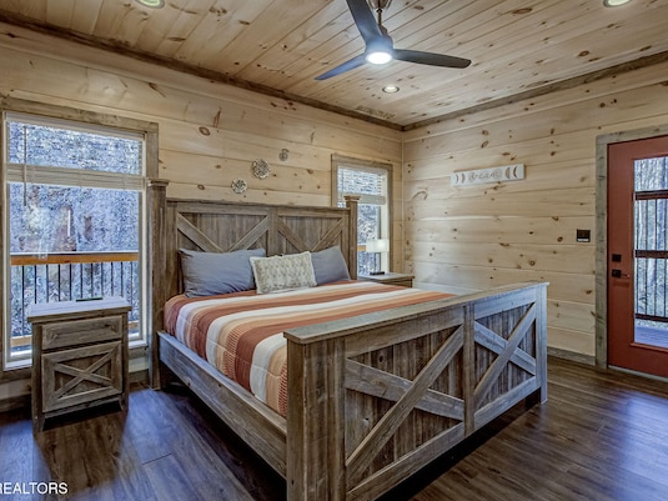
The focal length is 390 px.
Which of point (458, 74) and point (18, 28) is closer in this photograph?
point (18, 28)

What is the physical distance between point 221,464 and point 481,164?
3939mm

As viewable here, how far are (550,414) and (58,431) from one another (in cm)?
328

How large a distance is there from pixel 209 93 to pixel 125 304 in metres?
2.07

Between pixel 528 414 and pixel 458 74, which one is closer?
pixel 528 414

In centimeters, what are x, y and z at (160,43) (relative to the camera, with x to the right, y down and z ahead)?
(-138, -165, 320)

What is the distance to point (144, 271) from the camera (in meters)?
3.52

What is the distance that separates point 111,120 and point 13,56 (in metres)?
0.68

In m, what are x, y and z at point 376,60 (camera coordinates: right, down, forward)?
(0.28, -1.24, 2.53)

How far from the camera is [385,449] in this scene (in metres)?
1.76

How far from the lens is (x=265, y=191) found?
415 centimetres

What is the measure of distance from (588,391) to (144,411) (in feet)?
11.1

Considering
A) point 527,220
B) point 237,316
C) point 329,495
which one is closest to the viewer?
point 329,495

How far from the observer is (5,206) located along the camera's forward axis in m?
2.92

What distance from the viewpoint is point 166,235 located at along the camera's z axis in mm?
3385

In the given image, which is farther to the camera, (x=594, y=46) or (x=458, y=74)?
(x=458, y=74)

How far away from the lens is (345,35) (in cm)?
298

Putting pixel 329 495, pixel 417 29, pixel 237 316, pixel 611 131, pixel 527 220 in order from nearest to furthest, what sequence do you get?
pixel 329 495 → pixel 237 316 → pixel 417 29 → pixel 611 131 → pixel 527 220

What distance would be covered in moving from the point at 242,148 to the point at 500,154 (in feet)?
9.19

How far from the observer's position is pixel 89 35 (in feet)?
10.2

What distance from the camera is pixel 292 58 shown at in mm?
3404

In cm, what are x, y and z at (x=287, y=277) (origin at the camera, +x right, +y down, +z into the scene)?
(-41, 25, 353)

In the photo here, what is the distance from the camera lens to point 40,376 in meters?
2.60
